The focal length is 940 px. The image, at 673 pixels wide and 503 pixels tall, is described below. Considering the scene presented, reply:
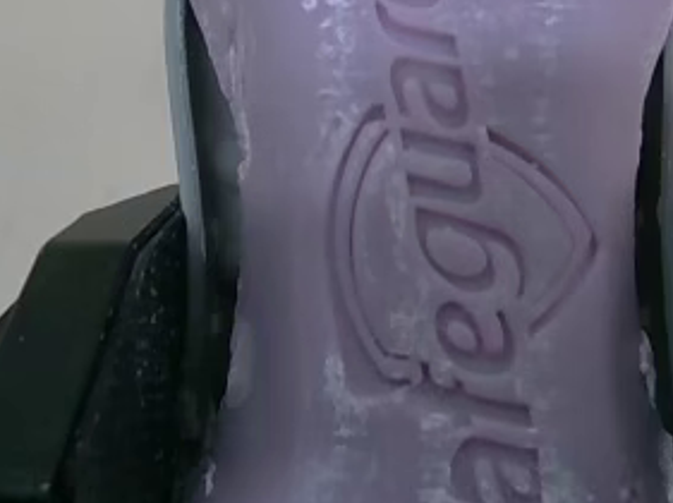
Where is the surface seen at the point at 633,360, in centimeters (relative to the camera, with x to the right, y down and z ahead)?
(2.5, 0.9, 7.9)

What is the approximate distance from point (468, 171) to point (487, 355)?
0.015 meters

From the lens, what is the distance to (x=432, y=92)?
0.075 m

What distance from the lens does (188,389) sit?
0.088 metres

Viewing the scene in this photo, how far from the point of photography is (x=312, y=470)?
0.249ft

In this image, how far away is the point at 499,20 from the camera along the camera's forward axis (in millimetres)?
75

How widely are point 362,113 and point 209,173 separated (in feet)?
0.065

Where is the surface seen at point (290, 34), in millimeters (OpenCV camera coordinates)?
(-4, -18, 77)

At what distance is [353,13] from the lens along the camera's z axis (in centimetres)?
7.6

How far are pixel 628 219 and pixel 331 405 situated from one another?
30mm

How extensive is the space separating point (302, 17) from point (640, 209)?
0.036 m

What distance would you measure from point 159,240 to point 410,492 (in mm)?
29

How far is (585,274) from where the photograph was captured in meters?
0.077

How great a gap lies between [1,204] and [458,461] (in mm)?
71

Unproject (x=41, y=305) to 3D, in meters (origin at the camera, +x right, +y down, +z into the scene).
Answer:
(-0.023, 0.004, 0.072)

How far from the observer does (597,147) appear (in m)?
0.078

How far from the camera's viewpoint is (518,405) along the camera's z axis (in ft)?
0.247

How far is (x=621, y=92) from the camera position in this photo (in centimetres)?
7.8
